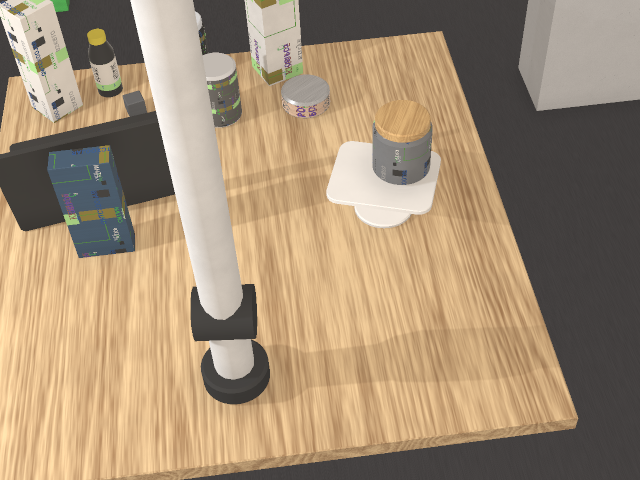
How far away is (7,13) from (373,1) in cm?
182.3

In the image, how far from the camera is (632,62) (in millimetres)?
2636

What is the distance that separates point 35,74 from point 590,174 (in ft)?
5.142

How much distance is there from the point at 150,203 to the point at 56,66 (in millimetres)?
303

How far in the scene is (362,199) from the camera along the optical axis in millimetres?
1390

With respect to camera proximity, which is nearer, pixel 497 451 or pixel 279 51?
pixel 279 51

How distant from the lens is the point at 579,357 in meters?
2.159

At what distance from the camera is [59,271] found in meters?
1.415

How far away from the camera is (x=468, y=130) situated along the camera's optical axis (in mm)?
1588

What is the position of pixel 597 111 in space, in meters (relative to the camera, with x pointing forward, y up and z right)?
(2.722, 0.374, 0.809)

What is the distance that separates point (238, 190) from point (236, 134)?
0.136 metres

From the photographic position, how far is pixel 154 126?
1351 mm

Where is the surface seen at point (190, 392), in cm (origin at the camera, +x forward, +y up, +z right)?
(126.2, -20.6, -17.5)

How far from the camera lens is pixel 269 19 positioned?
1.587 metres

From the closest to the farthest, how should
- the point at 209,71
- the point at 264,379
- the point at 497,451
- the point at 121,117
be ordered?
the point at 264,379 < the point at 209,71 < the point at 121,117 < the point at 497,451

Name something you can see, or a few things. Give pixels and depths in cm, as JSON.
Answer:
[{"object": "block", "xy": [134, 103], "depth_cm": 162.4}, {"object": "jar", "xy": [401, 142], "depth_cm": 133.9}]

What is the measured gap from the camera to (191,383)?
127.2cm

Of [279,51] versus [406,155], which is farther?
[279,51]
